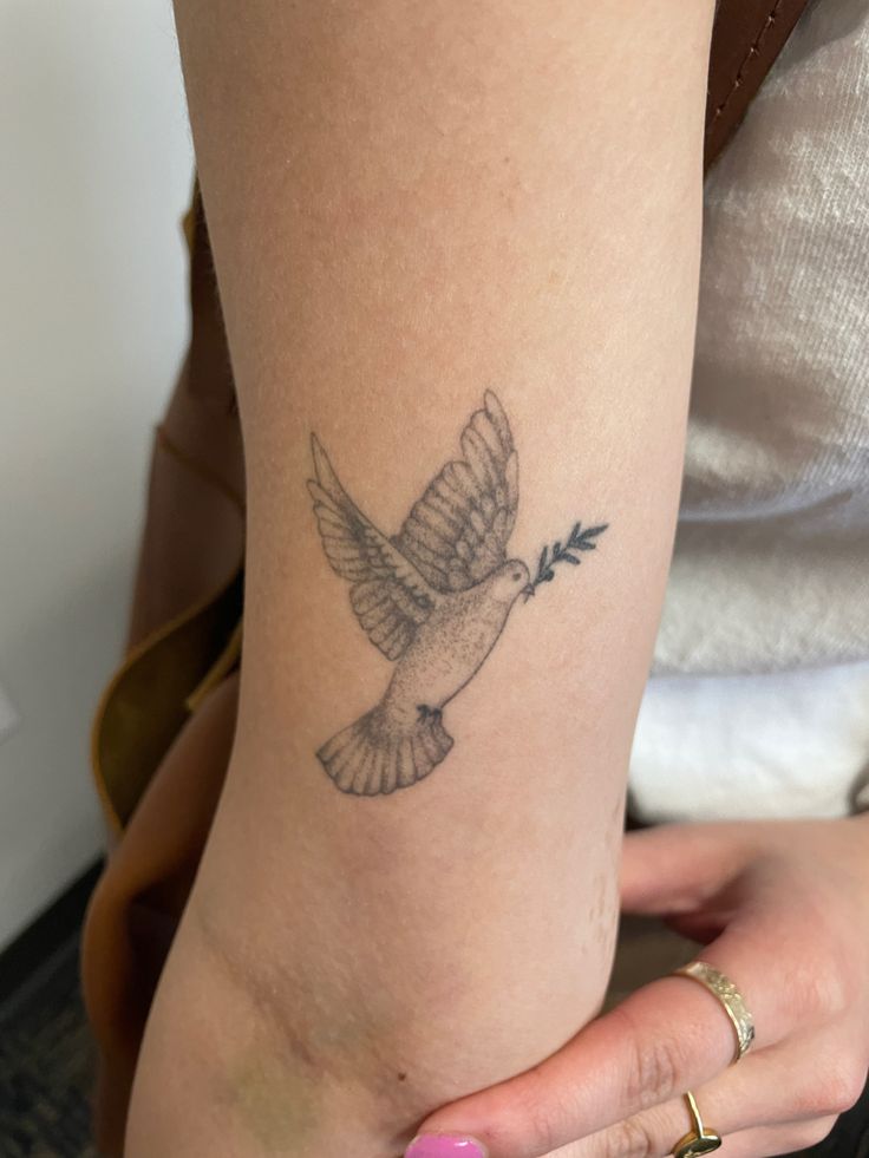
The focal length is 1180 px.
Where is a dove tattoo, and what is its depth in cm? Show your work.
Location: (425, 600)
Endpoints: (372, 795), (489, 391)
Span in the image = √((489 - 372)² + (795 - 391)²) = 421 px
Actual span ≈ 7.3 cm
Distance = focal length × actual span / span in the image = 1180 × 7.3 / 421 = 20.5 cm
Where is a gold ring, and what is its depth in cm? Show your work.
Location: (725, 1000)
Endpoints: (696, 961), (751, 1042)
Span in the image = √((751 - 696)² + (1042 - 961)²) = 98 px
Actual span ≈ 2.1 cm
Distance = focal length × actual span / span in the image = 1180 × 2.1 / 98 = 25.3 cm
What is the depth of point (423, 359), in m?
0.19
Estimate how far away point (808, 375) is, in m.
0.24
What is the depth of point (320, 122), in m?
0.19
